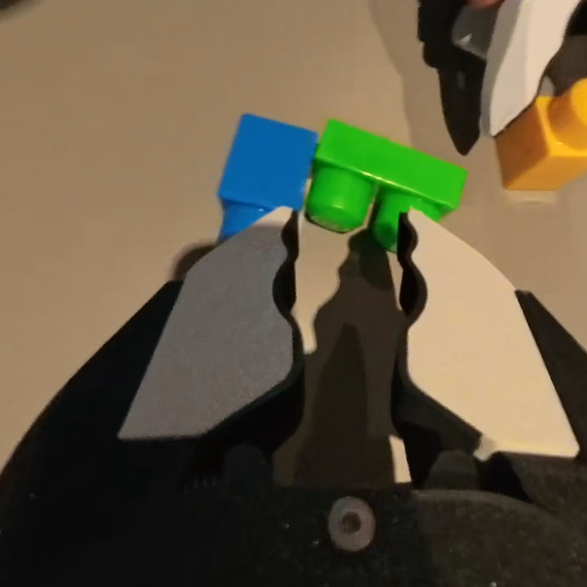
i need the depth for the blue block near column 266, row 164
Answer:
15.6 centimetres
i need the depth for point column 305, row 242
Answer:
18.5 centimetres
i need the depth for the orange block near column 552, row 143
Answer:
15.9 centimetres
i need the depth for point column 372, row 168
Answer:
15.8 centimetres
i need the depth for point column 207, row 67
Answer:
19.7 centimetres
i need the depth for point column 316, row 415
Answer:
17.3 centimetres
